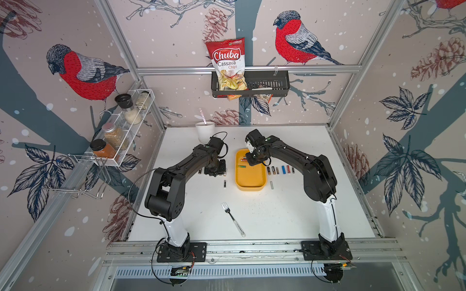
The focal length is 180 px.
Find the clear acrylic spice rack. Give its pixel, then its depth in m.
(131, 109), 0.771 m
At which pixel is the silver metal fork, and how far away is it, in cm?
(226, 208), 87.0 cm
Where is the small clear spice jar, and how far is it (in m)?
(143, 97), 0.884 m
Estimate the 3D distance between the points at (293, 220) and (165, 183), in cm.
61.7
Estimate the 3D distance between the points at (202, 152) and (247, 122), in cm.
66.6
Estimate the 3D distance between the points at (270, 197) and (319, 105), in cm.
71.7
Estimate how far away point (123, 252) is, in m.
0.761
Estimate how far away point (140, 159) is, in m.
1.020
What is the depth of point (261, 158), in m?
0.826
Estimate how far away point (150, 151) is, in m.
1.151
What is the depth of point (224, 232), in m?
0.798
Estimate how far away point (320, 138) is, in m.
1.175
